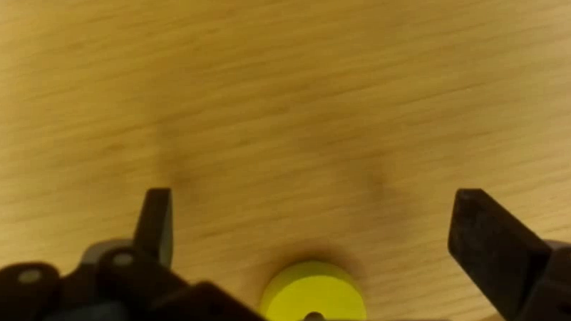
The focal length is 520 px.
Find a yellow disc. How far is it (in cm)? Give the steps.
Position in the image: (314, 292)
Opposite edges: (260, 297), (357, 288)
Size in the image = sqrt((357 - 260)^2 + (297 - 288)^2) = 97 px
Real size: about 3.3 cm
Distance = focal length * real size / size in the image = 520 * 3.3 / 97 = 17.7 cm
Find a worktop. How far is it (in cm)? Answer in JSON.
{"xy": [256, 53], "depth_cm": 16.5}
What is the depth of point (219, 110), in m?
0.169
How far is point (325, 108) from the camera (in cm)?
17.1
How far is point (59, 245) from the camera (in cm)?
17.8
